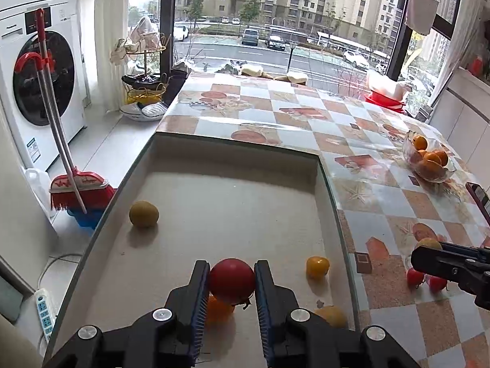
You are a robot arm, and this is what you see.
Measured across, the dull yellow-green round fruit at column 144, row 213 comes to 0.028 m.
In the comparison between the shallow grey-walled tray at column 326, row 187 and the small yellow-orange fruit at column 317, row 267, the closer to the camera is the small yellow-orange fruit.
Straight-line distance, the shallow grey-walled tray at column 326, row 187 to the orange at column 218, row 309: 0.176 m.
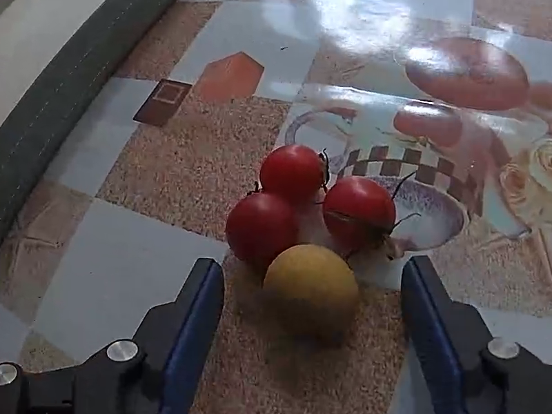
Measured across, the pale yellow fruit at column 312, row 292 comes to 0.027 m.
